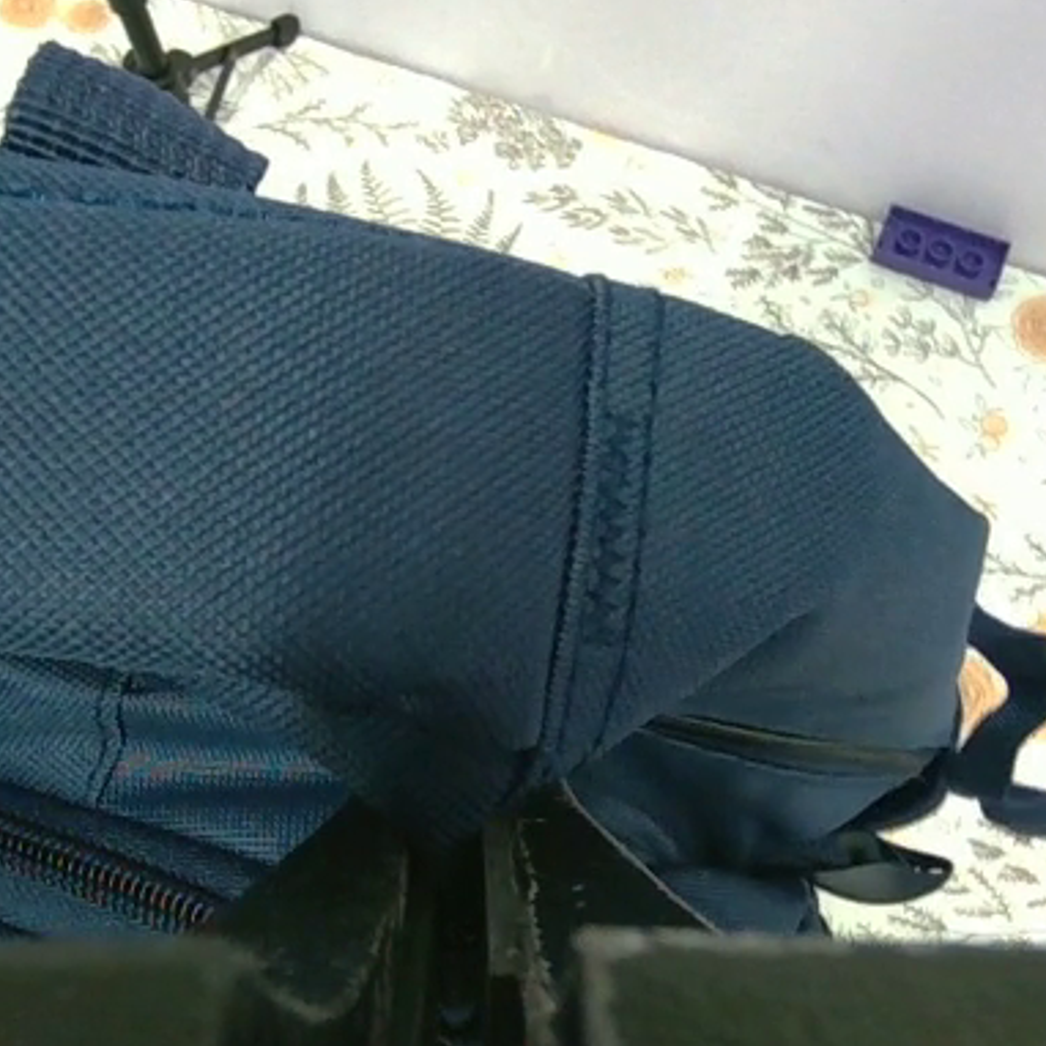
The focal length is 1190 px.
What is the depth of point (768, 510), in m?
0.109
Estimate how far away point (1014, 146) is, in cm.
55.0
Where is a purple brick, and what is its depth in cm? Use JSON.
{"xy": [937, 250], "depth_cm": 60.6}
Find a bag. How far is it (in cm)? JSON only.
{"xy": [50, 507], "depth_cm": 9.6}
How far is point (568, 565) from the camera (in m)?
0.101
